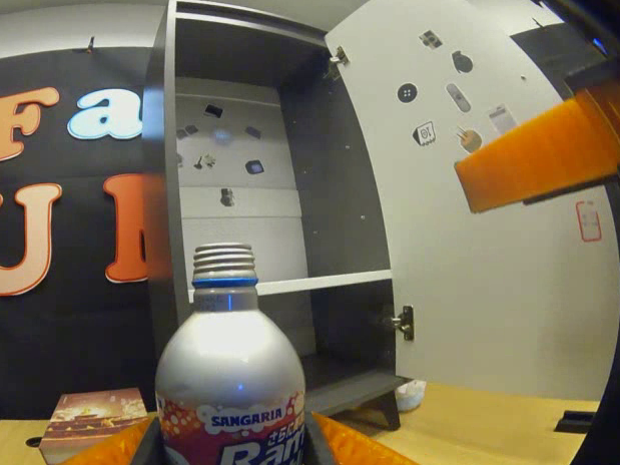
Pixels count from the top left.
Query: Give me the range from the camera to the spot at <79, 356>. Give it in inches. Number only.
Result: 23.6
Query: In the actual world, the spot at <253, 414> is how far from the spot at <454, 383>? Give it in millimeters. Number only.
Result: 450
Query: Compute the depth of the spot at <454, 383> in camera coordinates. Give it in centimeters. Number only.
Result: 41.3
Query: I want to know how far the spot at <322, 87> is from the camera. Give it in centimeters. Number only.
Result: 71.1
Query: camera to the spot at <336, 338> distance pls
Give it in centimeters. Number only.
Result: 67.3
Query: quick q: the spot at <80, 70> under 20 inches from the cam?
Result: Nope
